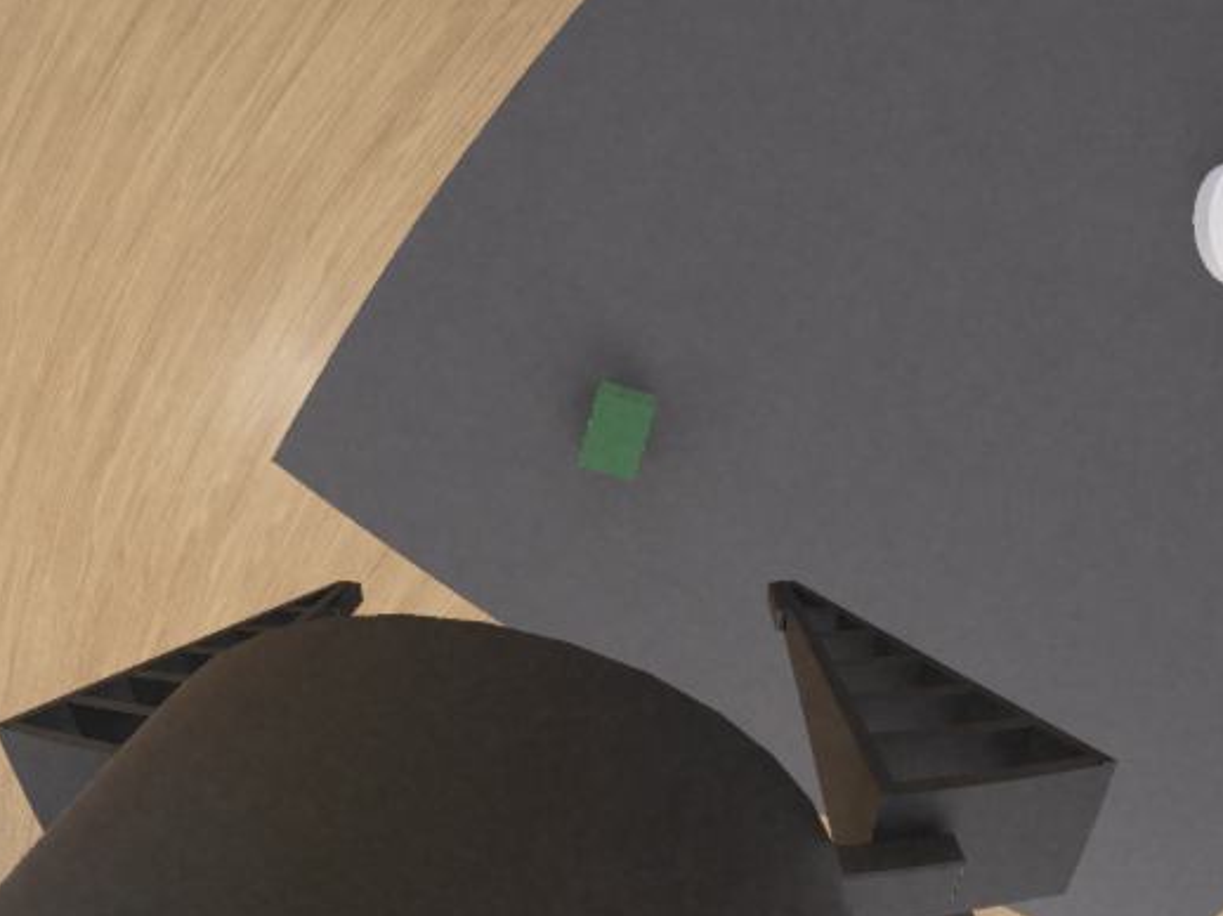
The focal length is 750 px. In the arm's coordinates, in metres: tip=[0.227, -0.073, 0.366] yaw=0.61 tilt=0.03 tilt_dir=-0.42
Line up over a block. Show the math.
Block: pixel (617, 430)
Spot straight below the gripper: (610, 359)
Error right in the picture ≈ 0.004 m
Error up in the picture ≈ -0.037 m
Picture right, in the arm's axes = (cos(yaw), sin(yaw)) = (cos(0.61), sin(0.61)) = (0.820, 0.573)
Picture up, in the arm's axes = (-sin(yaw), cos(yaw)) = (-0.573, 0.820)
Move = error right × picture right + error up × picture up = 0.004 × (0.820, 0.573) + (-0.037) × (-0.573, 0.820) = (0.024, -0.028) m
Goal = tip + move = (0.227, -0.073) + (0.024, -0.028) = (0.251, -0.101) m
Length of the move = √(0.024² + (-0.028)²) = 0.037 m
Lined up before moving (within 0.02 m)? 0.037 ≥ 0.02, so no
